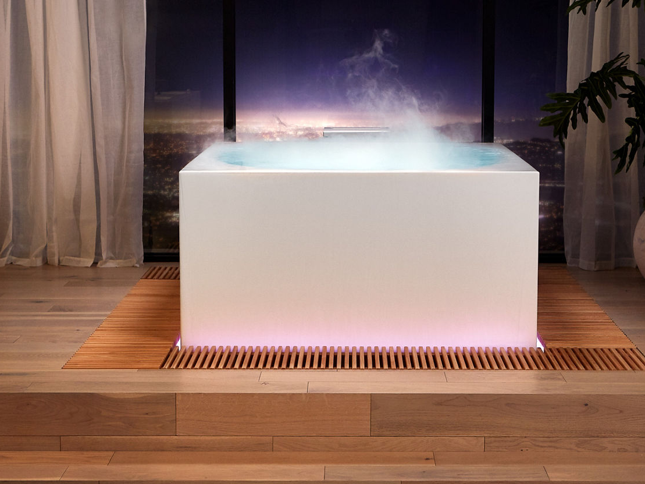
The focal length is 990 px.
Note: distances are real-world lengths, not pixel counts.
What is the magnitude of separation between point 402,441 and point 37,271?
2.04 meters

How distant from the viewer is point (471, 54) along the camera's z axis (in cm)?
469

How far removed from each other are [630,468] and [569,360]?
1.57 feet

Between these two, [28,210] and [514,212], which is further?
[28,210]

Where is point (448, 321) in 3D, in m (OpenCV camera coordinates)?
(0.38, 0.24, 2.94)

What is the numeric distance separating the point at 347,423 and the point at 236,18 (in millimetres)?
2349

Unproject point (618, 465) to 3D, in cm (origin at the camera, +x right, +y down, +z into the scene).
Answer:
(74, 56, 246)

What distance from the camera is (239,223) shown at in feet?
9.47

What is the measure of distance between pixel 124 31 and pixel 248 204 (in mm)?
1462

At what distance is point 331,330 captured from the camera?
2960mm

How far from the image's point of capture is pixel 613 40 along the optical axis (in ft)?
12.9

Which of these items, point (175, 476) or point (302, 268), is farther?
point (302, 268)

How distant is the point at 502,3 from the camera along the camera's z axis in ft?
15.3

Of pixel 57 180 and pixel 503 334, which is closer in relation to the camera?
pixel 503 334

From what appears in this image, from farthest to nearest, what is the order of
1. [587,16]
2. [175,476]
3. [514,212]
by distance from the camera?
[587,16]
[514,212]
[175,476]

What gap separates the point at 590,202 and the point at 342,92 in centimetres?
132

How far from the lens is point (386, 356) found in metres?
2.89

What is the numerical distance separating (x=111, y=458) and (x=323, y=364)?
642mm

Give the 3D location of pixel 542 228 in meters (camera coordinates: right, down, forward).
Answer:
(0.98, -0.06, 4.35)

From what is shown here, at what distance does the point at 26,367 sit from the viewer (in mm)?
2824

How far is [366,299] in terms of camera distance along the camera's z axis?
2.94m

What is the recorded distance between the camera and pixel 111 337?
123 inches

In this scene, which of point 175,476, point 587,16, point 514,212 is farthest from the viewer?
point 587,16
